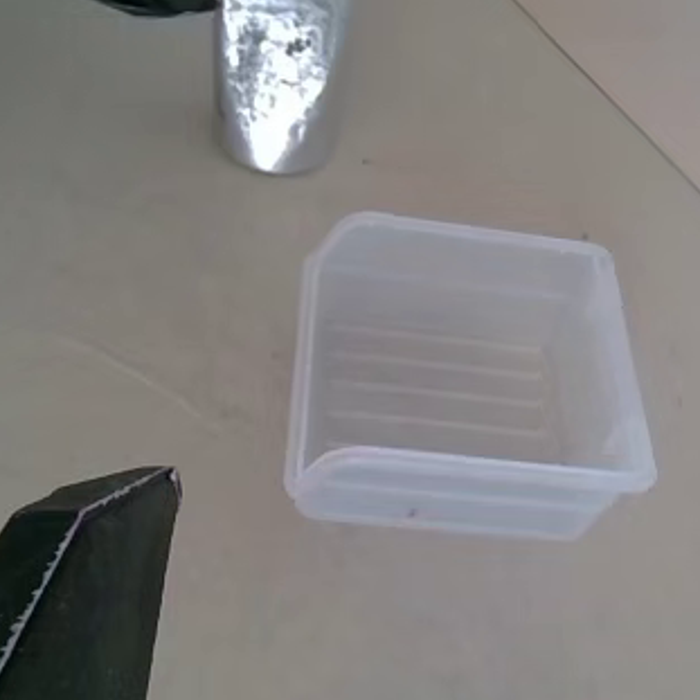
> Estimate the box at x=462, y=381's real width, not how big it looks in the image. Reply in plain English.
11.6 centimeters or so.
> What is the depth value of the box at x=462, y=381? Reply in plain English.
About 31.9 centimeters.
